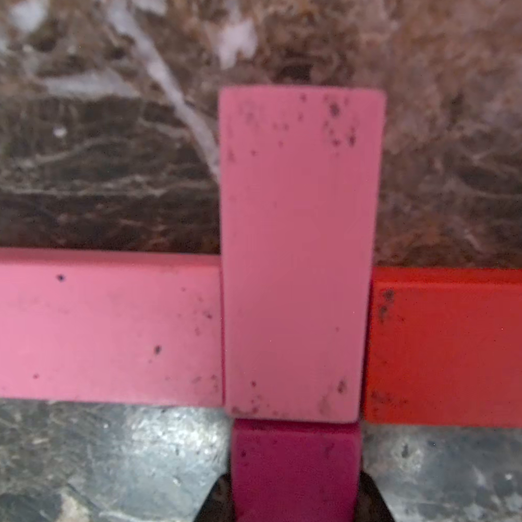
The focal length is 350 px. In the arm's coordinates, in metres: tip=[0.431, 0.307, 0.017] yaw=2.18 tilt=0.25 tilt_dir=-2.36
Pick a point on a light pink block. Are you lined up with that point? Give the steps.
Light pink block: at (300, 254)
Going straight down, the gripper lands at: (291, 489)
Offset right in the picture ≈ 0.002 m
Offset up in the picture ≈ 0.061 m
Picture right, in the arm's axes = (cos(yaw), sin(yaw)) = (cos(2.18), sin(2.18)) = (-0.572, 0.820)
Picture up, in the arm's axes = (-sin(yaw), cos(yaw)) = (-0.820, -0.572)
Move = offset right · picture right + offset up · picture up = 0.002 · (-0.572, 0.820) + 0.061 · (-0.820, -0.572) = (-0.051, -0.033) m
Goal = tip + move = (0.431, 0.307) + (-0.051, -0.033) = (0.380, 0.274) m
Length of the move = √((-0.051)² + (-0.033)²) = 0.061 m
Lined up (within 0.02 m)? 0.061 ≥ 0.02, so no
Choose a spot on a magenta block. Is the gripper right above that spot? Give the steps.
Magenta block: at (293, 454)
Going straight down, the gripper lands at: (291, 489)
Offset right in the picture ≈ 0.001 m
Offset up in the picture ≈ 0.019 m
Picture right, in the arm's axes = (cos(yaw), sin(yaw)) = (cos(2.18), sin(2.18)) = (-0.572, 0.820)
Picture up, in the arm's axes = (-sin(yaw), cos(yaw)) = (-0.820, -0.572)
Move = offset right · picture right + offset up · picture up = 0.001 · (-0.572, 0.820) + 0.019 · (-0.820, -0.572) = (-0.016, -0.010) m
Goal = tip + move = (0.431, 0.307) + (-0.016, -0.010) = (0.415, 0.297) m
Length of the move = √((-0.016)² + (-0.010)²) = 0.019 m
Lined up (within 0.02 m)? 0.019 < 0.02, so yes
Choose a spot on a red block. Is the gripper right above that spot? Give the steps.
Red block: at (519, 346)
Going straight down, the gripper lands at: (291, 489)
Offset right in the picture ≈ 0.046 m
Offset up in the picture ≈ 0.045 m
Picture right, in the arm's axes = (cos(yaw), sin(yaw)) = (cos(2.18), sin(2.18)) = (-0.572, 0.820)
Picture up, in the arm's axes = (-sin(yaw), cos(yaw)) = (-0.820, -0.572)
Move = offset right · picture right + offset up · picture up = 0.046 · (-0.572, 0.820) + 0.045 · (-0.820, -0.572) = (-0.063, 0.012) m
Goal = tip + move = (0.431, 0.307) + (-0.063, 0.012) = (0.368, 0.319) m
Length of the move = √((-0.063)² + 0.012²) = 0.064 m
Lined up (within 0.02 m)? 0.064 ≥ 0.02, so no
